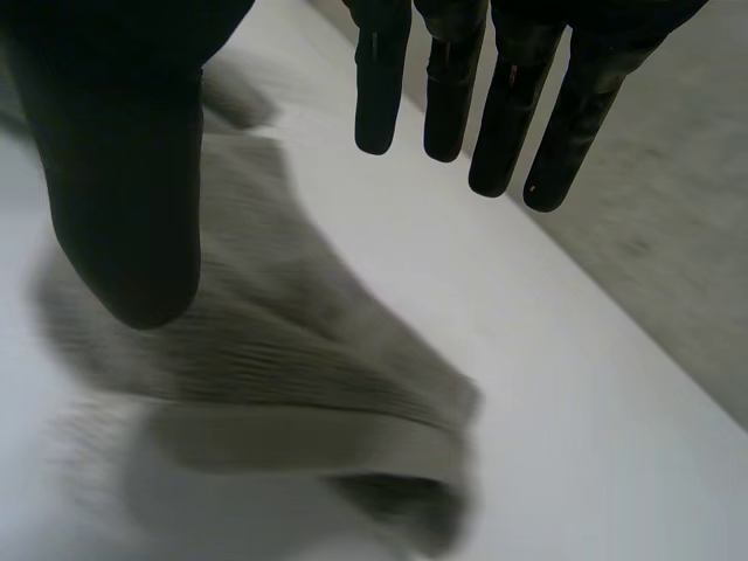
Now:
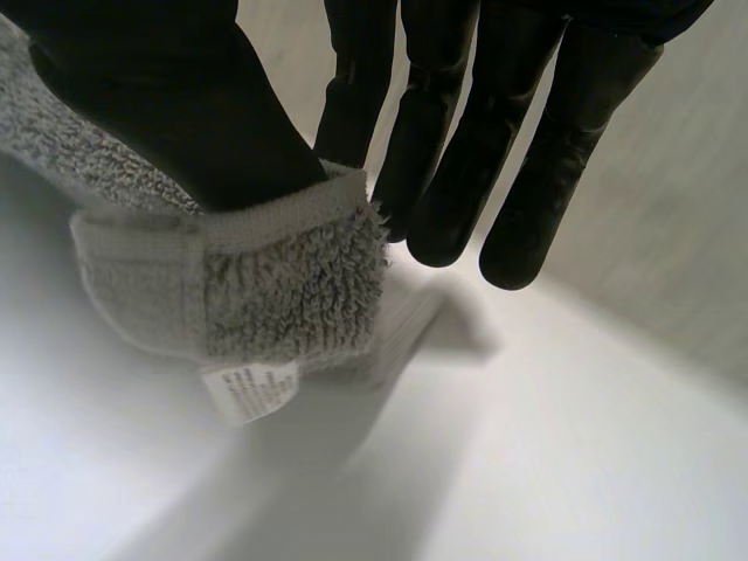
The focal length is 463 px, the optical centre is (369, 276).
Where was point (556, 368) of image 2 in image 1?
[660, 442]
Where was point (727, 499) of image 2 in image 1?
out of view
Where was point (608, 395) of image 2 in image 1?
[711, 486]
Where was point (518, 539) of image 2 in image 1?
out of view
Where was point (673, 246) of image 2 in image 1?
out of view
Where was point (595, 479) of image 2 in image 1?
out of view
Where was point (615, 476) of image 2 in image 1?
out of view
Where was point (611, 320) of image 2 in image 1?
[730, 404]
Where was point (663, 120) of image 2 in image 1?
out of view
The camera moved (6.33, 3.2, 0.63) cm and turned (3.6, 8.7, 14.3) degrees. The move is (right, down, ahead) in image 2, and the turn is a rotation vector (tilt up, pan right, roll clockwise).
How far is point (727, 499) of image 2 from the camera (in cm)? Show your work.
Same point in image 1: out of view, so can't triangulate
Depth ≈ 46.5 cm
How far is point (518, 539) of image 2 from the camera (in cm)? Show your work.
Same point in image 1: out of view, so can't triangulate
Depth ≈ 34.7 cm
